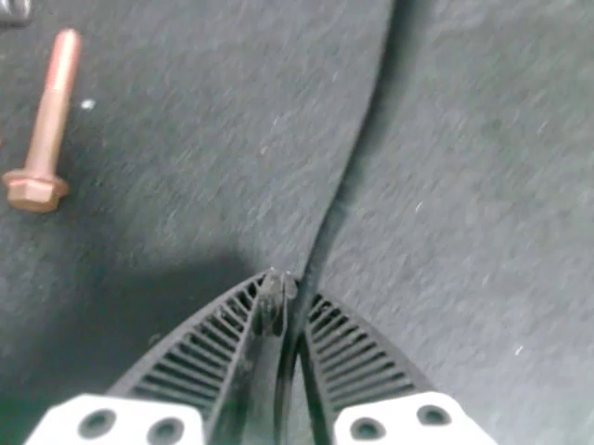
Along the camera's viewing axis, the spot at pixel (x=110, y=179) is 17.5 cm out.
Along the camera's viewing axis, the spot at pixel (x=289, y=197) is 16.7 cm out.
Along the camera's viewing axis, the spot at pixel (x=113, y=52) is 19.2 cm out.
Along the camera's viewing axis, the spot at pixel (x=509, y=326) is 14.8 cm out.
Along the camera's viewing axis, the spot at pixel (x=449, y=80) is 17.6 cm out.
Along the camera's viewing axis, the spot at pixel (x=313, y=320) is 11.1 cm out.
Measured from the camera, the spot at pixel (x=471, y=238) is 15.8 cm away.
